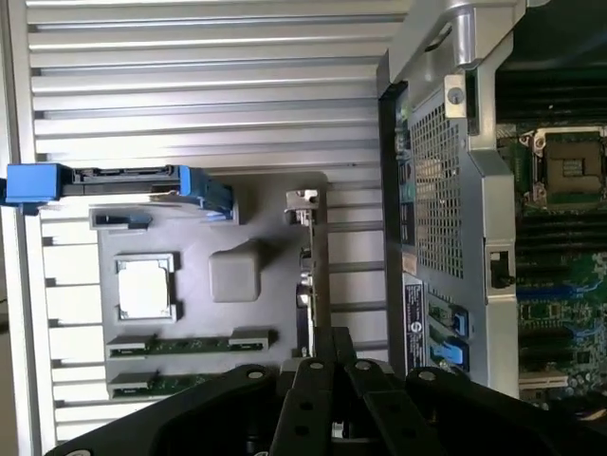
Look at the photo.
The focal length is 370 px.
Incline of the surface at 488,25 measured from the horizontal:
3 degrees
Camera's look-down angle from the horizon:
88 degrees
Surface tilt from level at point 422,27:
90 degrees
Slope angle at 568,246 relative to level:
5 degrees
